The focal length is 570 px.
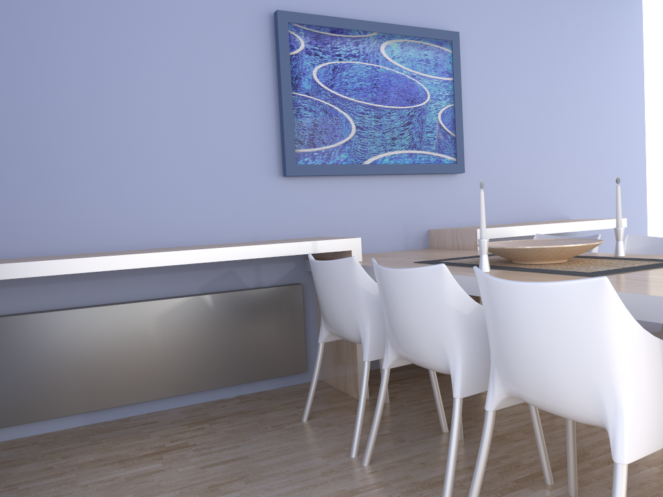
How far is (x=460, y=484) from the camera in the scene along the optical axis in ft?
6.57

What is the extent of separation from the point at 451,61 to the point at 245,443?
2617 millimetres

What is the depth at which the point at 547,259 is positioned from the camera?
89.4 inches

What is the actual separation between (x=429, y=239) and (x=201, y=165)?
5.01ft

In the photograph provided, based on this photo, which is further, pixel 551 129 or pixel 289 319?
pixel 551 129

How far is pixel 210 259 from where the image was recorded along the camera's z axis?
2600mm

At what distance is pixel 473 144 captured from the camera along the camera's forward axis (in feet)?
12.6

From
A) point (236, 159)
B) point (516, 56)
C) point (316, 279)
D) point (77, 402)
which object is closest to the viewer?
point (316, 279)

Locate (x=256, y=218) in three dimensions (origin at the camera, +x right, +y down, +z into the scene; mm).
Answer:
(-417, -167, 3177)

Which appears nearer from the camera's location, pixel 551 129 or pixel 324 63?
pixel 324 63

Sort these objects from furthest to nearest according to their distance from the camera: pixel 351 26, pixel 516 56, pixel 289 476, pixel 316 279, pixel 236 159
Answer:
pixel 516 56, pixel 351 26, pixel 236 159, pixel 316 279, pixel 289 476

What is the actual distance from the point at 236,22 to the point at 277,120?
56 centimetres

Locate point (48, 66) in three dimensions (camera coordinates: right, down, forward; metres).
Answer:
(-1.33, -0.85, 2.70)

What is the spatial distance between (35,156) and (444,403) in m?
2.29

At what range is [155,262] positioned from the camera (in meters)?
2.49

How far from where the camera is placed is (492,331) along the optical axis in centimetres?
160

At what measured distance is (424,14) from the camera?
3645mm

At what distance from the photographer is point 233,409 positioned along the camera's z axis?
293cm

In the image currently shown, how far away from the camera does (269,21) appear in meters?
3.18

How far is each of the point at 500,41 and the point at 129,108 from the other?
2.52 metres

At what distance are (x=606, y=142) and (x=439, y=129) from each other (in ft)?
5.44

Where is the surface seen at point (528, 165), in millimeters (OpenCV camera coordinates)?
(1400, -586, 4079)
